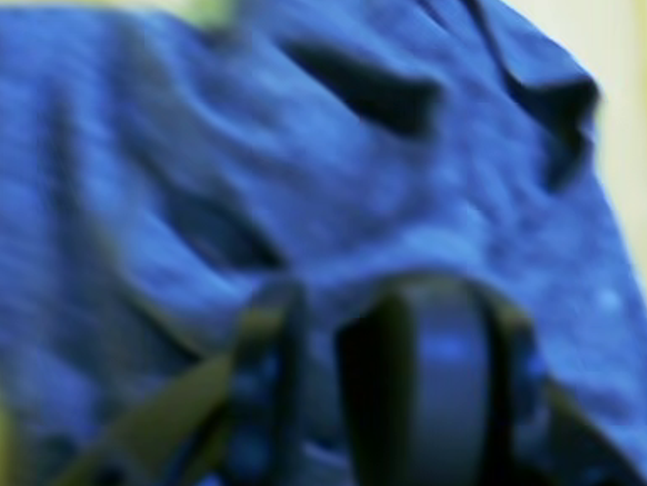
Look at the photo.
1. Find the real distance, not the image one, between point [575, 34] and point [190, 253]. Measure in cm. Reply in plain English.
The direct distance between point [575, 34] and point [190, 253] works out to 18.7 cm.
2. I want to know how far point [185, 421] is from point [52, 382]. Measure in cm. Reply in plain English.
A straight line from point [185, 421] to point [52, 382] would be 11.3 cm long.
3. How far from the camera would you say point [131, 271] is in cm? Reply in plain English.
The camera sees point [131, 271] at a depth of 19.9 cm.
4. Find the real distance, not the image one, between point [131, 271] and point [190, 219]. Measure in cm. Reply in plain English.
The distance of point [131, 271] from point [190, 219] is about 2.1 cm.
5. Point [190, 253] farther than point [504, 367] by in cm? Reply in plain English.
The depth gap between point [504, 367] and the farther point [190, 253] is 11.5 cm.
